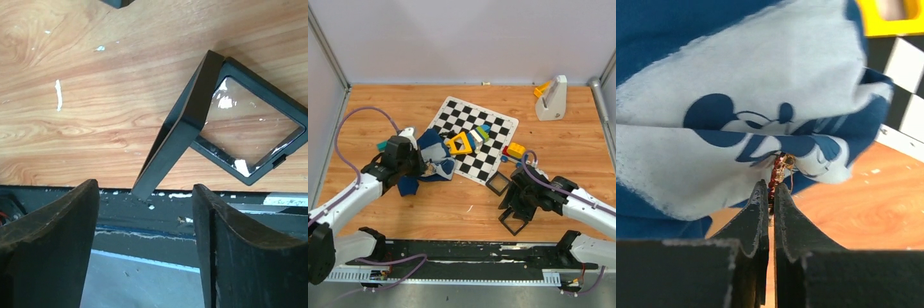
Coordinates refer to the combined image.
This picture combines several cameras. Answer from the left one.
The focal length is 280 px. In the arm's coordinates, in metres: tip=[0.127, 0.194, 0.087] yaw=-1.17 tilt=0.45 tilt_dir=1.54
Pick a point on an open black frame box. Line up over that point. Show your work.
Open black frame box: at (235, 125)
Going straight down, the gripper lands at: (145, 184)
Error right in the image ≈ 0.033 m
Error up in the image ≈ 0.002 m
Image right, in the arm's axes = (cos(yaw), sin(yaw)) = (cos(-1.17), sin(-1.17)) = (0.390, -0.921)
Image up, in the arm's axes = (-sin(yaw), cos(yaw)) = (0.921, 0.390)
Move = error right × image right + error up × image up = 0.033 × (0.390, -0.921) + 0.002 × (0.921, 0.390) = (0.015, -0.030) m
Target = tip + move = (0.127, 0.194) + (0.015, -0.030) = (0.142, 0.164) m
Distance to move = √(0.015² + (-0.030)²) = 0.034 m
Lined up before the move (within 0.02 m)? 0.034 ≥ 0.02, so no
